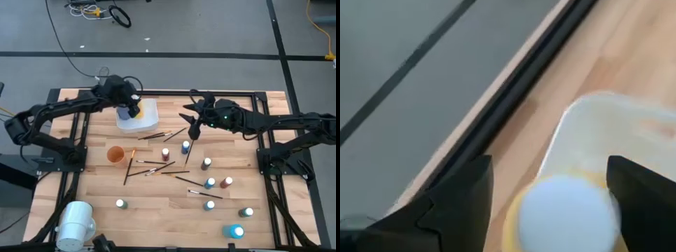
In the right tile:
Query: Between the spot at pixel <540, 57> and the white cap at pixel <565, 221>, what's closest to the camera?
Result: white cap at pixel <565, 221>
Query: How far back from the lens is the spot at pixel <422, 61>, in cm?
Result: 153.6
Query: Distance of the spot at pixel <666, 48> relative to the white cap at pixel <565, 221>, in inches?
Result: 10.5
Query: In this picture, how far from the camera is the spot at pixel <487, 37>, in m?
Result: 1.512
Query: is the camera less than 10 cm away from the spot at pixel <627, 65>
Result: no
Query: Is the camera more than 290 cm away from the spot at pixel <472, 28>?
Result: no
